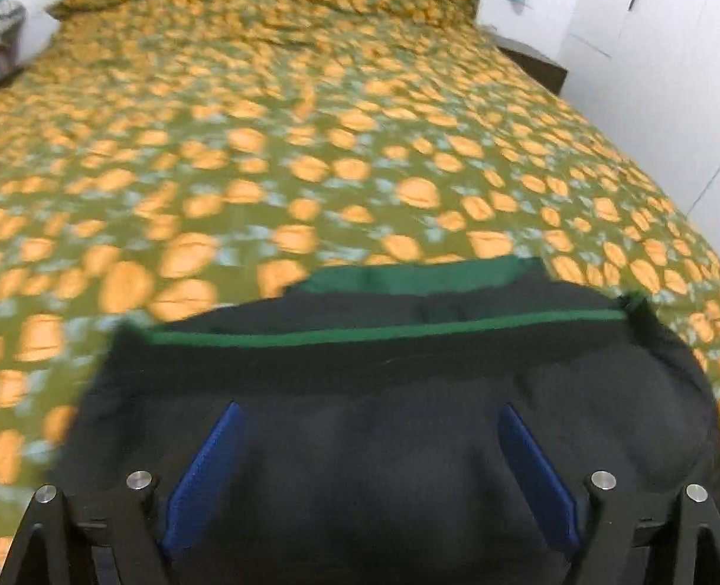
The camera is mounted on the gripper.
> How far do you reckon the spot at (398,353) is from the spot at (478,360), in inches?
The distance of the spot at (398,353) from the spot at (478,360) is about 2.0 in.
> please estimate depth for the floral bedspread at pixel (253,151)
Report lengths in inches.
The estimated depth of the floral bedspread at pixel (253,151) from the camera is 14.8 in.
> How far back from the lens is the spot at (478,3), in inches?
From where the picture was taken, the spot at (478,3) is about 40.4 in away.
